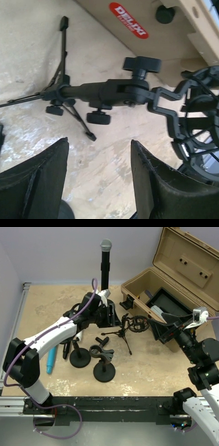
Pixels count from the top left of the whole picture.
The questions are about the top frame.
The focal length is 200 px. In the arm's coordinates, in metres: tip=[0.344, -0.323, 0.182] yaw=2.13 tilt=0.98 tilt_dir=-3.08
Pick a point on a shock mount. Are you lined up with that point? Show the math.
Shock mount: pixel (110, 91)
Going straight down, the gripper lands at: (35, 124)
Gap right in the image: about 0.008 m
Gap up in the image: about 0.039 m
Image right, in the arm's axes = (cos(yaw), sin(yaw)) = (cos(2.13), sin(2.13)) = (-0.531, 0.848)
Image up, in the arm's axes = (-sin(yaw), cos(yaw)) = (-0.848, -0.531)
Move = gap right * image right + gap up * image up = 0.008 * (-0.531, 0.848) + 0.039 * (-0.848, -0.531) = (-0.037, -0.014) m
Goal = tip + move = (0.344, -0.323) + (-0.037, -0.014) = (0.307, -0.337) m
Length of the move = sqrt((-0.037)^2 + (-0.014)^2) = 0.040 m
Lined up (within 0.02 m)? 0.040 >= 0.02, so no
